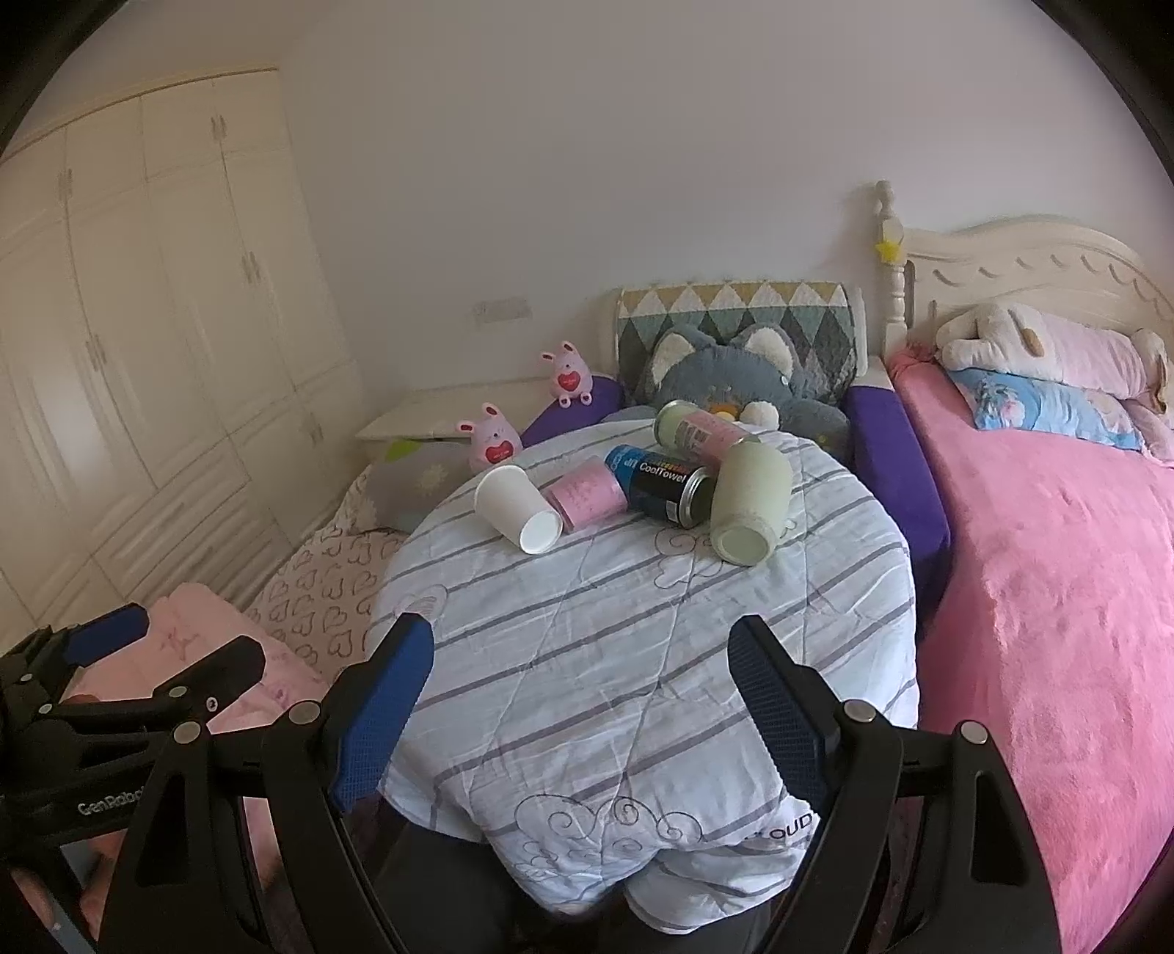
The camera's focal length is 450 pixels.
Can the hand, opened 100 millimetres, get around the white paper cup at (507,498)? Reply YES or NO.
YES
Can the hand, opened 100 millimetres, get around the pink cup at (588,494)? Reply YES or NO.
YES
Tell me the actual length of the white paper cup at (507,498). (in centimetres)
10.8 centimetres
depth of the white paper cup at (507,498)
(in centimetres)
47.6 centimetres
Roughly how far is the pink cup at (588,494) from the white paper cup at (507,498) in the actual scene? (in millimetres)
86 millimetres
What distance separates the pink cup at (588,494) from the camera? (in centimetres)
47.1 centimetres
